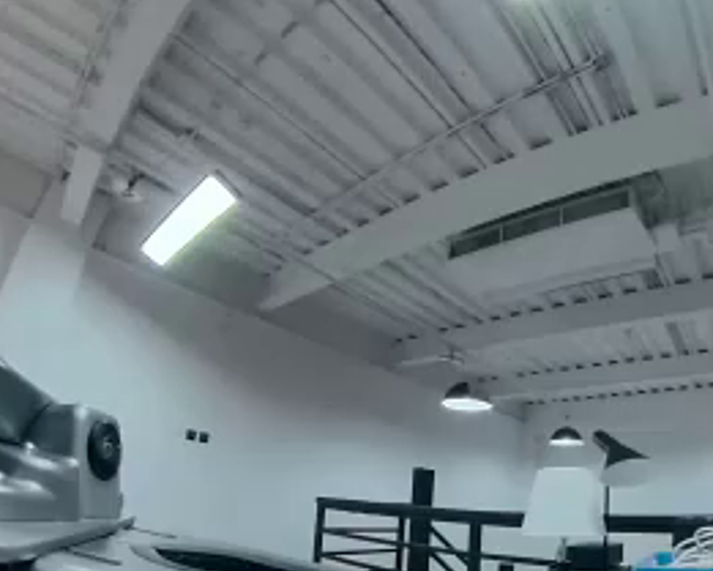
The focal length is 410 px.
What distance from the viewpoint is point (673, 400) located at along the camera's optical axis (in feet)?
12.157

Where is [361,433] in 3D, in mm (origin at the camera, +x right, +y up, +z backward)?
(-5, -1526, -4314)

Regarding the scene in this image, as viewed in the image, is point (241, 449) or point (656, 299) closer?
point (656, 299)

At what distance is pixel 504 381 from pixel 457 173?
334.6 centimetres

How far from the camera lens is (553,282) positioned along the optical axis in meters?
2.834

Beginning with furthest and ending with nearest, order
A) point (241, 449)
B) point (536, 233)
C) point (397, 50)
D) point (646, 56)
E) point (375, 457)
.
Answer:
1. point (375, 457)
2. point (241, 449)
3. point (536, 233)
4. point (397, 50)
5. point (646, 56)

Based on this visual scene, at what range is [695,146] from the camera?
148.9cm

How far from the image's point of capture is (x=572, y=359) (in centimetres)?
430.6

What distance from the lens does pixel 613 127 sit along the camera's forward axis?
5.923 ft

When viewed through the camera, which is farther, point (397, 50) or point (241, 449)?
point (241, 449)

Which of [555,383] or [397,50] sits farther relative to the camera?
[555,383]

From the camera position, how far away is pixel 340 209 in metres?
3.076

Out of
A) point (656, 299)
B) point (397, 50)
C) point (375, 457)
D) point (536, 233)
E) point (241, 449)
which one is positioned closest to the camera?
point (397, 50)

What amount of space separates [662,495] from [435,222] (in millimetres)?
3998

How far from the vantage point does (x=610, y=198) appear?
2066mm

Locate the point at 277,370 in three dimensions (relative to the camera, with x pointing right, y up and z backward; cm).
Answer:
(-75.6, -76.2, -404.4)

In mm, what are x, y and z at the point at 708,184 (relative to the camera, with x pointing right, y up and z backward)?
(1946, 734, -1853)

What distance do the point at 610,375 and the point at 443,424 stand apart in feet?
7.147

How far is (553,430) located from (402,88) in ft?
14.589

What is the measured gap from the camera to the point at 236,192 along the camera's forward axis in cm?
225.3

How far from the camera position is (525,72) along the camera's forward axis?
1.826 m

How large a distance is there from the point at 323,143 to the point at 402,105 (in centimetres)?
56.1

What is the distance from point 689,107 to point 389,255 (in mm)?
1986
